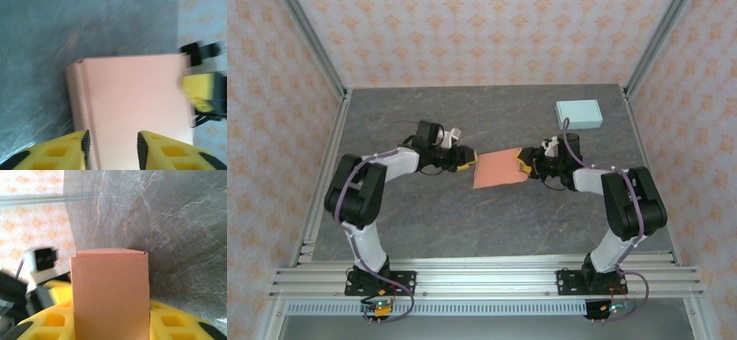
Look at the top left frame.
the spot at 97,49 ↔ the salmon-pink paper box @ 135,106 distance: 91mm
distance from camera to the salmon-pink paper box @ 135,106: 144mm
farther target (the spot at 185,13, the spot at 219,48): The spot at 185,13
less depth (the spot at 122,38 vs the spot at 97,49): The spot at 97,49
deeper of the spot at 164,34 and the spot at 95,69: The spot at 164,34
